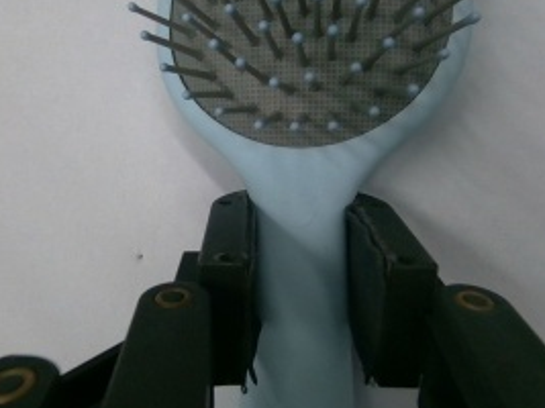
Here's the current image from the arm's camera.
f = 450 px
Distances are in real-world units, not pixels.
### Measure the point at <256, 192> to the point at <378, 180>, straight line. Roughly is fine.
About 4 cm apart.

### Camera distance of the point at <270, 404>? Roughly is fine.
Looks like 8 cm.

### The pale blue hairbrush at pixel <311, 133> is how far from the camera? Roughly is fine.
About 8 cm from the camera.

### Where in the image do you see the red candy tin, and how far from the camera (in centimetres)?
This photo doesn't show any red candy tin.

